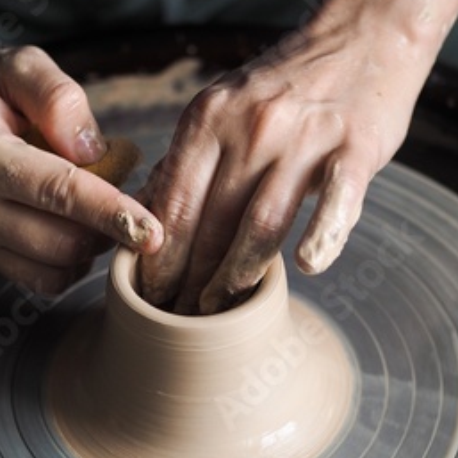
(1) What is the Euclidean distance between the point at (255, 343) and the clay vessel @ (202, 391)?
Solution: 3.4 cm
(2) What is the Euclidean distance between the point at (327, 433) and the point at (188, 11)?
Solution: 41.8 cm
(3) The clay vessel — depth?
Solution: 90.9 cm
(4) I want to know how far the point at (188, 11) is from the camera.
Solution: 126.7 cm
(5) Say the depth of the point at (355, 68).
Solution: 96.2 cm
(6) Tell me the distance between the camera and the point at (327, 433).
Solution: 93.4 cm
